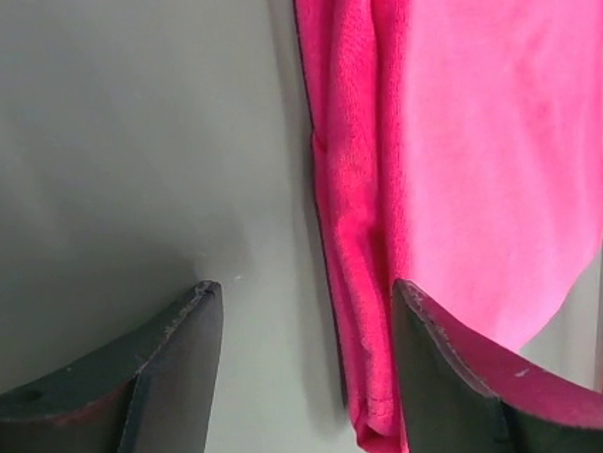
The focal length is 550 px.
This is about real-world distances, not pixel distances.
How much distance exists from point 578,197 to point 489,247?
9.4 cm

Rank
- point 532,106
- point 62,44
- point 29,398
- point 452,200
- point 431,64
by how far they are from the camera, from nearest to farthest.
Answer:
1. point 29,398
2. point 62,44
3. point 431,64
4. point 452,200
5. point 532,106

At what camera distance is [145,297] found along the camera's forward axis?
13.5cm

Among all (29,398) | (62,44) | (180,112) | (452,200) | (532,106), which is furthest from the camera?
(532,106)

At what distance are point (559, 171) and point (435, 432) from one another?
0.605 feet

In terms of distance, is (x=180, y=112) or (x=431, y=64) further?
(x=431, y=64)

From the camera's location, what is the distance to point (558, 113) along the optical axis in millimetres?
236

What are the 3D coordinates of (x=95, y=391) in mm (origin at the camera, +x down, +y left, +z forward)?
(23, 29, 77)

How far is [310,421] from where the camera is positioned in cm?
19.7

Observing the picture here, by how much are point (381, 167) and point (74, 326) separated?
0.304 feet

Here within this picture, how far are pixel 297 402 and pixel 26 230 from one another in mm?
112

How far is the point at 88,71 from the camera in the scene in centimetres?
11.4

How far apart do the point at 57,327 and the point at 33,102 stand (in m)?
0.048

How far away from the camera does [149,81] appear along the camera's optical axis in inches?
4.91

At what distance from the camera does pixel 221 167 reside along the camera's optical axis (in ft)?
0.475

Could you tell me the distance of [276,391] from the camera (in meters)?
0.179

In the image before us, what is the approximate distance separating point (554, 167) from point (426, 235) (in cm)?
10.2

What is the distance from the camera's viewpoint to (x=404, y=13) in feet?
0.483

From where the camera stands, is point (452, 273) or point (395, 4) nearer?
point (395, 4)

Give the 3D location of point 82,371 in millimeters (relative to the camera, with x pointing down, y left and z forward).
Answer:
(23, 34, 86)

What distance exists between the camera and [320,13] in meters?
0.150

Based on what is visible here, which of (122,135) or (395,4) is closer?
(122,135)

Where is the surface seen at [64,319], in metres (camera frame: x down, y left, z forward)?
(0.020, 0.052, 0.120)
